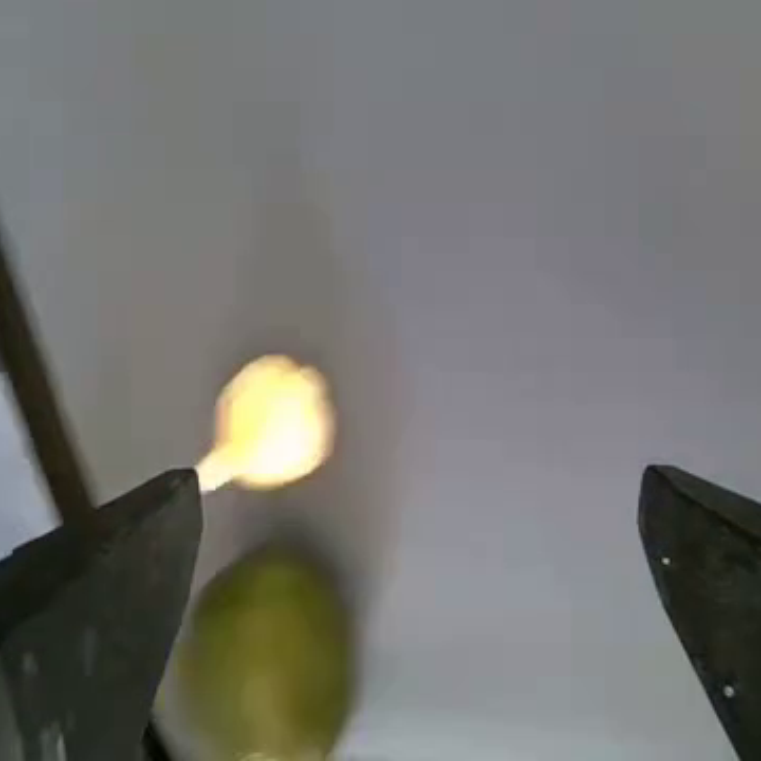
Is the lime located at <277, 645> to the gripper's left or to its right?

Left

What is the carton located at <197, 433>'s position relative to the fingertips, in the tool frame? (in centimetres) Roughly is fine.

Carton not found

